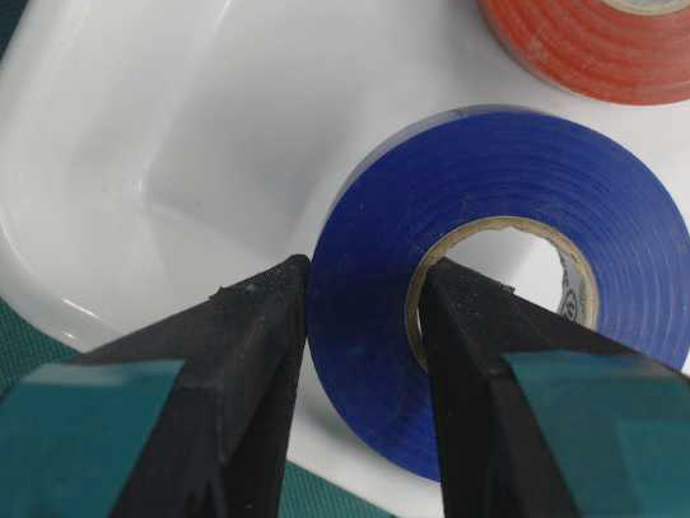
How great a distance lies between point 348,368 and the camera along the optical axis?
14.1 cm

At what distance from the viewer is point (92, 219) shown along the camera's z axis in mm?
185

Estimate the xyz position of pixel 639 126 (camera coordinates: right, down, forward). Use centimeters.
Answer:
(7.1, -3.2, 19.4)

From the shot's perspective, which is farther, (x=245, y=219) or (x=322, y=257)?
(x=245, y=219)

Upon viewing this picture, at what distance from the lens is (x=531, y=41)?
0.172 metres

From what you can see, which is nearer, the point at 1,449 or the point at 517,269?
the point at 1,449

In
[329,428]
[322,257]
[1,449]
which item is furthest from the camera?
[329,428]

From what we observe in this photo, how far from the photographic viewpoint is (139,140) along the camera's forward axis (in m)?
0.193

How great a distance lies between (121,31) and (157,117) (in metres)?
0.029

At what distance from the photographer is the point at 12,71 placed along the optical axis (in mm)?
153

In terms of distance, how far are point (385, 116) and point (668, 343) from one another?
10.3 centimetres

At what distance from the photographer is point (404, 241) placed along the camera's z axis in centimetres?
13.6

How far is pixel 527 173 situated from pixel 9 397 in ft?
0.275

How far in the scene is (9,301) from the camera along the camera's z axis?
0.158m

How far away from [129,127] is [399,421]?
0.095m

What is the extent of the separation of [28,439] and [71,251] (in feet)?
0.315

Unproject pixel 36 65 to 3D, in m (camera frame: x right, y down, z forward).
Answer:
(-0.059, -0.037, 0.153)

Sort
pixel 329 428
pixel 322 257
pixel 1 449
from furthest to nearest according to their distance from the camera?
1. pixel 329 428
2. pixel 322 257
3. pixel 1 449

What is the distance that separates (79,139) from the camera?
173mm

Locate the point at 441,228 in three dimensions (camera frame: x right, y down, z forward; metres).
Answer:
(0.016, -0.005, 0.135)

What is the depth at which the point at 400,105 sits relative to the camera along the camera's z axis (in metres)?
0.194

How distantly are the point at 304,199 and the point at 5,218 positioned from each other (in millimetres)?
70

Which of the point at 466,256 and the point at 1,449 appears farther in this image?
the point at 466,256
